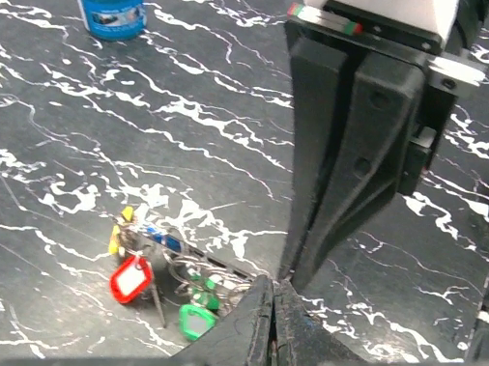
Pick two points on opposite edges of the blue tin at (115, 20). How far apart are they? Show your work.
Real size: about 6.1 cm
Opposite edges: (84, 20), (146, 20)
Size in the image = 146 - 84 = 62 px
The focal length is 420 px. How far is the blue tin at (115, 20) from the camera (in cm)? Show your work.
Depth = focal length * real size / size in the image = 420 * 6.1 / 62 = 41.3 cm
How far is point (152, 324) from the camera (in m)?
0.292
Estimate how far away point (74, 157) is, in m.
0.355
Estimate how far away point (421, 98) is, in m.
0.167
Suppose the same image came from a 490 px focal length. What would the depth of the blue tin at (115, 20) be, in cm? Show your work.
Depth = focal length * real size / size in the image = 490 * 6.1 / 62 = 48.2 cm
